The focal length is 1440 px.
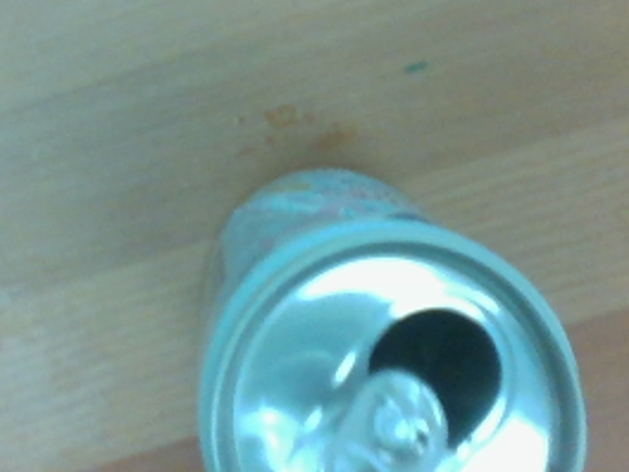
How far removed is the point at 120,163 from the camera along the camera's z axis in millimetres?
333

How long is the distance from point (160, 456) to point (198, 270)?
4.4 centimetres

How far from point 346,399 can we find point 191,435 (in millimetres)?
143

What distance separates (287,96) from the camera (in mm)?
335

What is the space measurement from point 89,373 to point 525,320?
0.514ft

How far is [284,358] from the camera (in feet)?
0.671

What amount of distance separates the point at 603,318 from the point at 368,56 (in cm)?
8.2

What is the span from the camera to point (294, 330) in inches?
8.04

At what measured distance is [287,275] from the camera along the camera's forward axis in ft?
0.670

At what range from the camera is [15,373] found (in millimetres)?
335

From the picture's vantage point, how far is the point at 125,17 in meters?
0.330

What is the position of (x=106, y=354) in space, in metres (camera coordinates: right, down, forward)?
(-0.048, 0.027, 0.337)

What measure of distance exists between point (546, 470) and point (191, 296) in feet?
0.471

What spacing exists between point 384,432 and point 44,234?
15.1 centimetres

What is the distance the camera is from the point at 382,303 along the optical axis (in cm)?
20.3

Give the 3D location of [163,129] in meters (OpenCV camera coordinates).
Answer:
(-0.035, -0.024, 0.333)

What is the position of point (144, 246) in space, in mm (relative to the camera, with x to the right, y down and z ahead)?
(-40, 3, 335)

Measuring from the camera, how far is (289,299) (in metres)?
0.204
